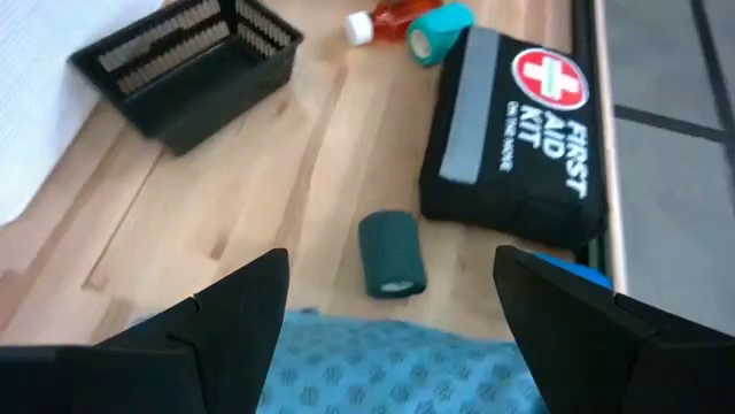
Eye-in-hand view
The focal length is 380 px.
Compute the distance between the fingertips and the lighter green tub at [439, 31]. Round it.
approx. 30 centimetres

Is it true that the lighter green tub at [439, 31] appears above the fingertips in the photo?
yes

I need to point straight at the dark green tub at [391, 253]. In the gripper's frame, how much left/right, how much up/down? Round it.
1 centimetre to the right; 6 centimetres down

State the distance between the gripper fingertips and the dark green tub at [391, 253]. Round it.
approx. 14 centimetres

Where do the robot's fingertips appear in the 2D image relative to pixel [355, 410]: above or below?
above

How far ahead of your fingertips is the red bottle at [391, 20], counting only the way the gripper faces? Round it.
approx. 33 centimetres

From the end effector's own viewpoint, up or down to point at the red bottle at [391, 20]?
up

